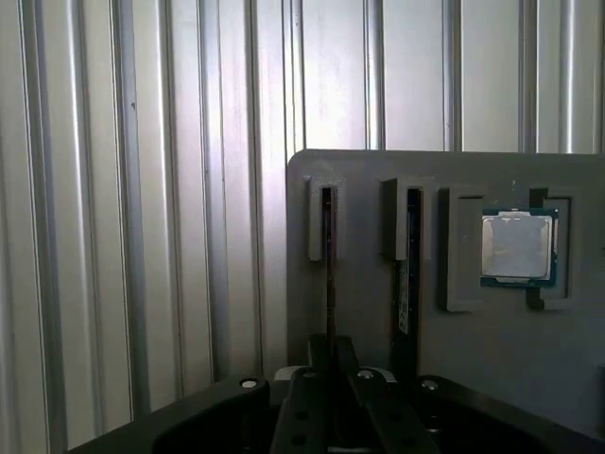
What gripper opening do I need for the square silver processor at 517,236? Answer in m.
0.03m
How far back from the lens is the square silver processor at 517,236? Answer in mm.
170mm
